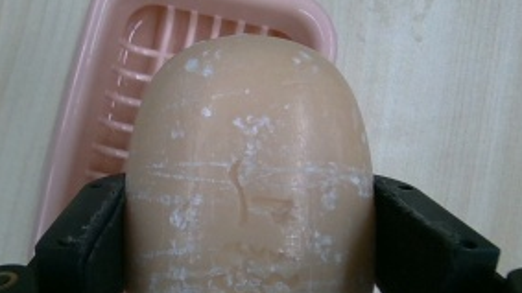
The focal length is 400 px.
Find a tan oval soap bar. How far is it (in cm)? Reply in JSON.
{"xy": [249, 179], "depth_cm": 7.6}
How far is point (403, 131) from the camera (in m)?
0.163
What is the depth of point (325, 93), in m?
0.082
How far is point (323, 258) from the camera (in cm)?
7.6
